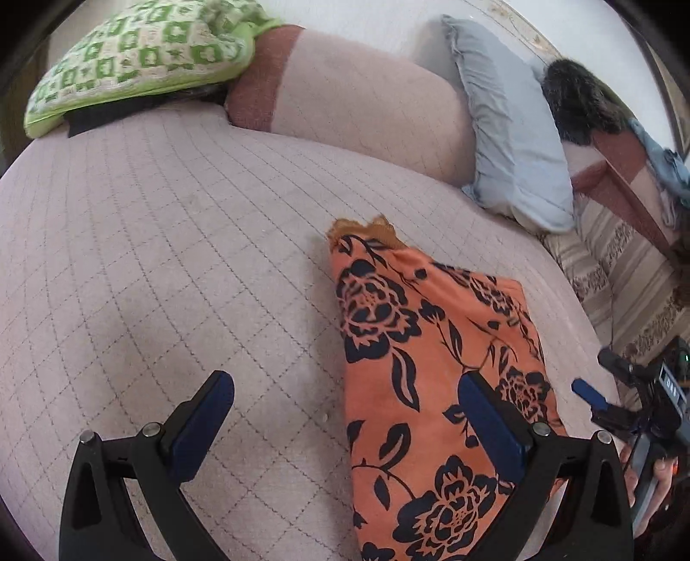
Operator: Which is at a greater distance from the camera, the pale blue pillow at (513,147) or the spot at (278,243)?
Robot: The pale blue pillow at (513,147) is the farther one.
Operator: What's the depth to the pink bolster at (358,99), in cm?
Robot: Maybe 38.2 cm.
Operator: What depth does the camera see the pink quilted bed at (172,242) at, in cm?
Robot: It's roughly 20.3 cm from the lens.
Operator: Looking at this photo, what's the depth of the spot at (135,302), in cm?
Robot: The spot at (135,302) sits about 16.1 cm away.
Operator: I'm trying to tell which is farther from the camera, the spot at (451,480) or the spot at (287,395).
Robot: Looks like the spot at (287,395).
Operator: distance camera the spot at (159,165)
Answer in cm.
Robot: Roughly 24.7 cm from the viewpoint.
